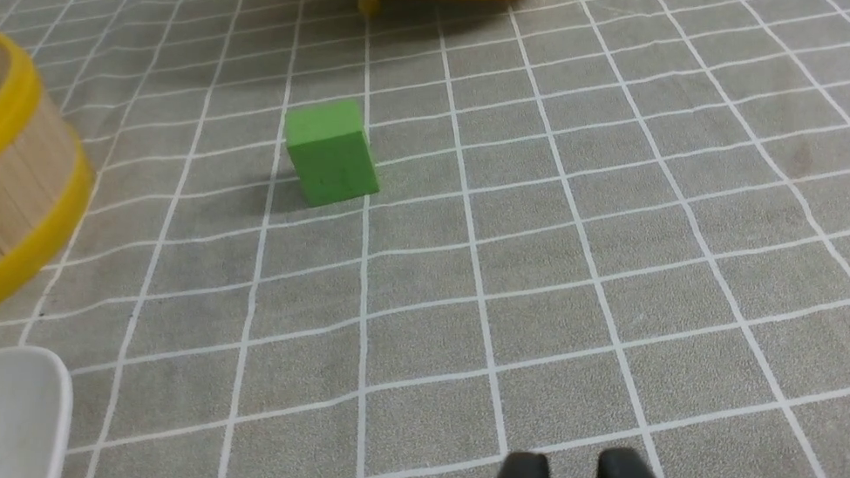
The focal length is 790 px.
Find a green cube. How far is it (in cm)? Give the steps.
Position in the image: (329, 147)
Edges: (317, 106), (341, 200)
Size in the image = √((341 − 317)² + (200 − 106)²) = 97 px
True size ≈ 4.8 cm
Distance from the camera = focal length × true size / size in the image = 790 × 4.8 / 97 = 39.1 cm
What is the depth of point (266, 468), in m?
0.276
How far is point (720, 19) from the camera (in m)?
0.504
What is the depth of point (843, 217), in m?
0.343
